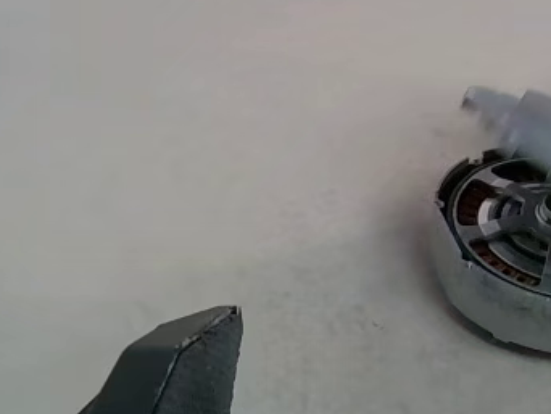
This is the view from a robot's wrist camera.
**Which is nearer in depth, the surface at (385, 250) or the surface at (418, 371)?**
The surface at (418, 371), it seems.

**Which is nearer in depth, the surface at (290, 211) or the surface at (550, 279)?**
The surface at (550, 279), it seems.

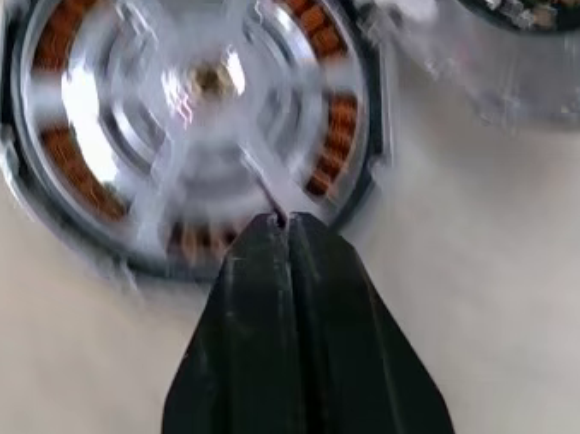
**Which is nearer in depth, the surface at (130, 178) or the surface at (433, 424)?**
The surface at (433, 424), it seems.

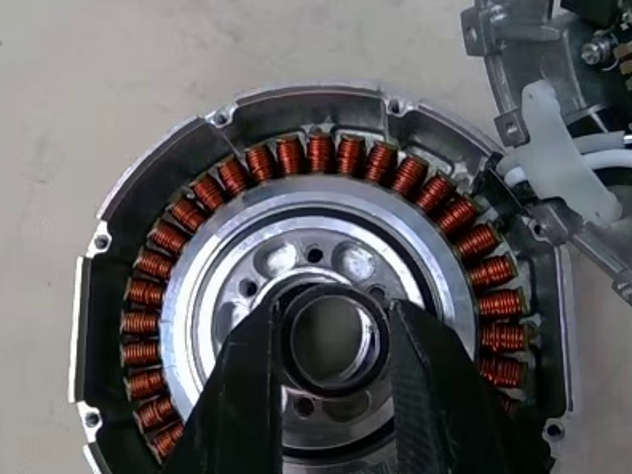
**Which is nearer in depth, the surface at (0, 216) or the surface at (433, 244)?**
The surface at (433, 244), it seems.

